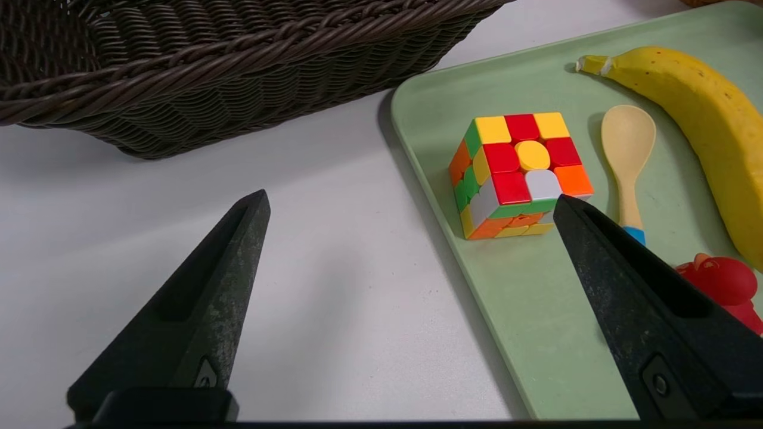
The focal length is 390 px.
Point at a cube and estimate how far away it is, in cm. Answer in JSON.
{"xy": [515, 167], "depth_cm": 20.5}
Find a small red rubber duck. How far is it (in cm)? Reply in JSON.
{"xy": [719, 276], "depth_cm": 21.1}
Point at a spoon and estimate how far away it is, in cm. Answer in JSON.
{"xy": [629, 130], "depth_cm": 28.4}
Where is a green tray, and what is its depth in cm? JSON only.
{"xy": [523, 82], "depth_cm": 30.5}
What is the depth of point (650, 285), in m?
0.087
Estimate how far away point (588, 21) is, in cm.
34.7
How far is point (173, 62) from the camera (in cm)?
16.3
